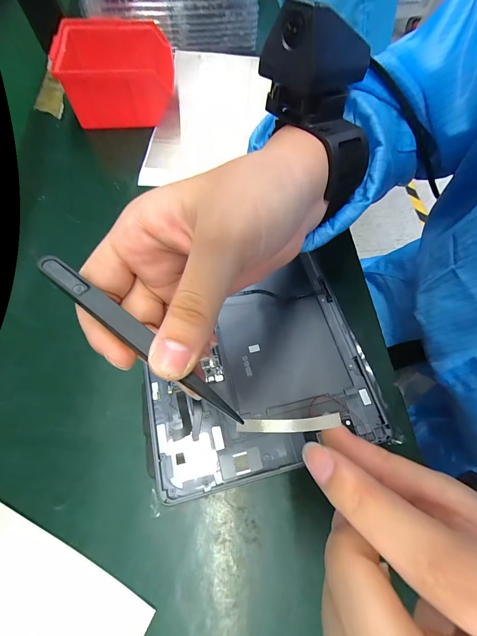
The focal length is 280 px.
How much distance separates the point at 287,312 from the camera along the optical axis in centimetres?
24.5

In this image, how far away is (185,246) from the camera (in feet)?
0.407

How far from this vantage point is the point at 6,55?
572mm

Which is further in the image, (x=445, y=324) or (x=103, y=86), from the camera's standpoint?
(x=103, y=86)

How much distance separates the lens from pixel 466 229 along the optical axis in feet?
0.644

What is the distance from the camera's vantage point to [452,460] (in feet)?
0.938

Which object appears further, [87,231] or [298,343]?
[87,231]

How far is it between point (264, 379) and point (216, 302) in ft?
0.420

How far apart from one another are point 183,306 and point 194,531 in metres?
0.184

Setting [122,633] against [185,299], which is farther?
[122,633]

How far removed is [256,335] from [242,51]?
508 mm

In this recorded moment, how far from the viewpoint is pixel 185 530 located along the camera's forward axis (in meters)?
0.202

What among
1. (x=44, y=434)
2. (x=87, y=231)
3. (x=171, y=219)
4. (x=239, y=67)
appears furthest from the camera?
(x=239, y=67)

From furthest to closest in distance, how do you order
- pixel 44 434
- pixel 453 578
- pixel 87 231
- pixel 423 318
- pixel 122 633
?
pixel 87 231 → pixel 423 318 → pixel 44 434 → pixel 122 633 → pixel 453 578

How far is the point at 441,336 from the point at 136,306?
0.242 m

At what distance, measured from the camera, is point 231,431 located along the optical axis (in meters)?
0.203

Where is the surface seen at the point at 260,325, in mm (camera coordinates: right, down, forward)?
(18, 6, 239)

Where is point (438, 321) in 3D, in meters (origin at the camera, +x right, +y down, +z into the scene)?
(0.166, 0.003, 0.233)

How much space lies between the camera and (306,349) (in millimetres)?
234

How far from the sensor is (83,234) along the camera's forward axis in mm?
306

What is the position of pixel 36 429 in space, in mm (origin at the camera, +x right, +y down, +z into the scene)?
(-161, 89, 223)

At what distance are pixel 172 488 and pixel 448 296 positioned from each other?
249 millimetres

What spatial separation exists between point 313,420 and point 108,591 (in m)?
0.216
